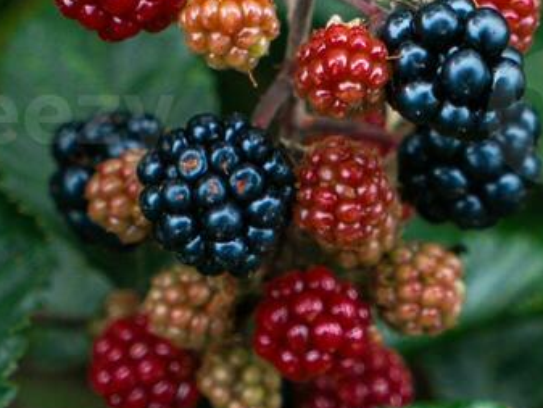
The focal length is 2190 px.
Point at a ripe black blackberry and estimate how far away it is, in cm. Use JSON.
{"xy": [218, 194], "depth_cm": 25.2}
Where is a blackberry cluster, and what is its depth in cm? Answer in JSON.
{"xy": [273, 197], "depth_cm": 25.7}
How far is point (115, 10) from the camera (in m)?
0.251
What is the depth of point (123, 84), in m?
0.327
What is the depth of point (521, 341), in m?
0.363
